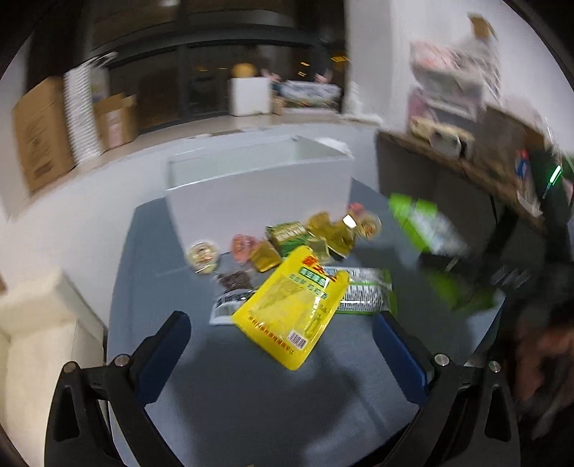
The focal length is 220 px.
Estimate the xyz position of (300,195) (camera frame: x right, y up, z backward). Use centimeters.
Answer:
(2.6, 7.9, -32.1)

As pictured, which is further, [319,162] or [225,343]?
[319,162]

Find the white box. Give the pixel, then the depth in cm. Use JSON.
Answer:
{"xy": [258, 194], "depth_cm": 29.0}

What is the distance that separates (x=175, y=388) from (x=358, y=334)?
0.662 ft

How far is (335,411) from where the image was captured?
157 mm

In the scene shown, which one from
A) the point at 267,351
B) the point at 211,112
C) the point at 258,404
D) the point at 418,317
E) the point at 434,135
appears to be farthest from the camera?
the point at 211,112

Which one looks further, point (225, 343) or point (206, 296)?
point (206, 296)

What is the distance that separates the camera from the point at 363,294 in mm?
236

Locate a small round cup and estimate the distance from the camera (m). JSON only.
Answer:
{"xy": [203, 255], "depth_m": 0.281}

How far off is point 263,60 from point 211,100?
351mm

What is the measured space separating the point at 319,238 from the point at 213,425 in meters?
0.259

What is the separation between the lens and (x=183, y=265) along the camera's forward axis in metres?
0.306

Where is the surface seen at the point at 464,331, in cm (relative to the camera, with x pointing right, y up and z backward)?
(24.1, -11.0, -20.4)

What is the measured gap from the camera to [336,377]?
0.606 feet

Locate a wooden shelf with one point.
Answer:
[466,169]

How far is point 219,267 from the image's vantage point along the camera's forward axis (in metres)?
0.304

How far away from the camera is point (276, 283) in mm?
236

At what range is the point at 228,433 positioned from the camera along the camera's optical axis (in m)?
0.140

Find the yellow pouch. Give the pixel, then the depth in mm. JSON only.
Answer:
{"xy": [291, 309], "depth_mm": 216}

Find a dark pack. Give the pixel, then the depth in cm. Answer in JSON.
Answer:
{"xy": [231, 287], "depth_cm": 25.9}

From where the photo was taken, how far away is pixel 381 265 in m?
0.307

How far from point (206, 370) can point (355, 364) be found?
151 millimetres
